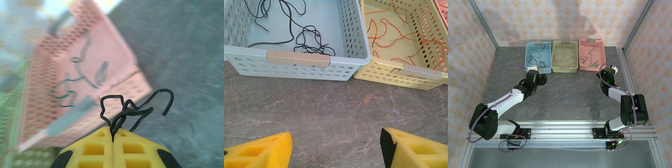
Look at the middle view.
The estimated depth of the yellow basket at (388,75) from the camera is 10.4 inches.
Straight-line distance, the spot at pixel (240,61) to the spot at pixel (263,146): 6.5 inches.
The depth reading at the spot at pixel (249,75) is 8.9 inches.
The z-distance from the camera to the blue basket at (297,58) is 6.8 inches.
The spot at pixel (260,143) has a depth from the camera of 2.8 inches.
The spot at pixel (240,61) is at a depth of 7.4 inches.
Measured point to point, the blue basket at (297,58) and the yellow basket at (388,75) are 7.0 inches apart.
